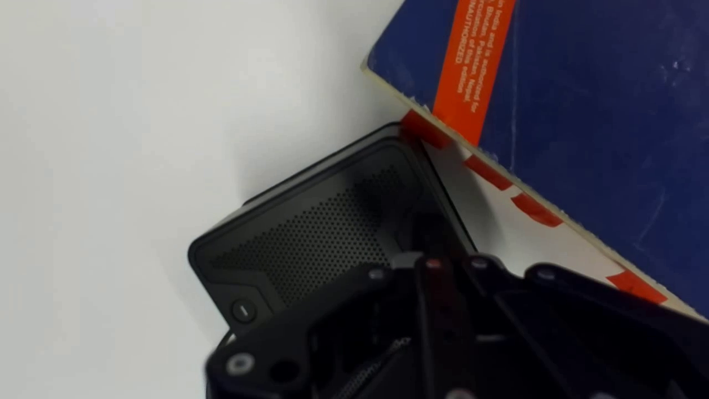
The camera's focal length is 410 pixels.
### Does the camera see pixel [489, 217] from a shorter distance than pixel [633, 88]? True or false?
False

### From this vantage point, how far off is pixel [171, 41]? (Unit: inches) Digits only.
9.2

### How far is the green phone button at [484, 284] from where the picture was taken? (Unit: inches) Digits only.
Not in this picture

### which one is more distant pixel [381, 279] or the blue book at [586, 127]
blue book at [586, 127]

